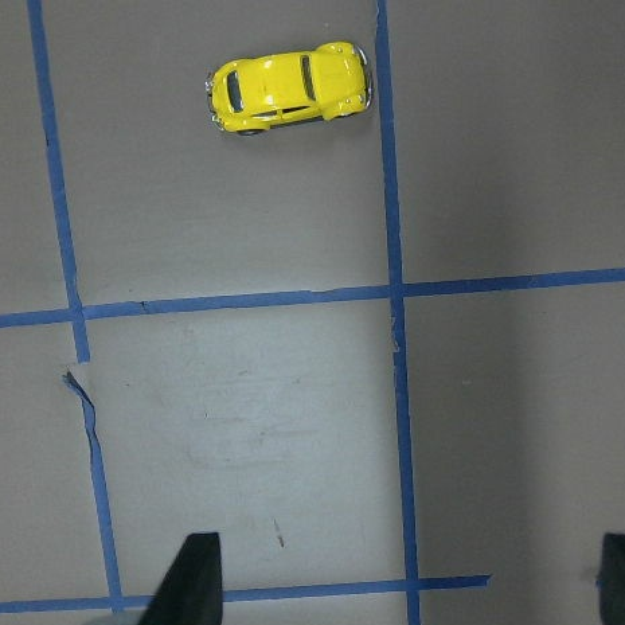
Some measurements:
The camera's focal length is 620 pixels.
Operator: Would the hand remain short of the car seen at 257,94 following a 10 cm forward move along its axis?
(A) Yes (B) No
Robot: (A)
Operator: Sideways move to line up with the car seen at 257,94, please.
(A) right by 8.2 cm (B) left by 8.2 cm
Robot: (B)
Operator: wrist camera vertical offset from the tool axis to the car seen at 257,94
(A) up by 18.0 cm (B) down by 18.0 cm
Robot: (A)
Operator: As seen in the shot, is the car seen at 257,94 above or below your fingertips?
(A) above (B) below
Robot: (A)
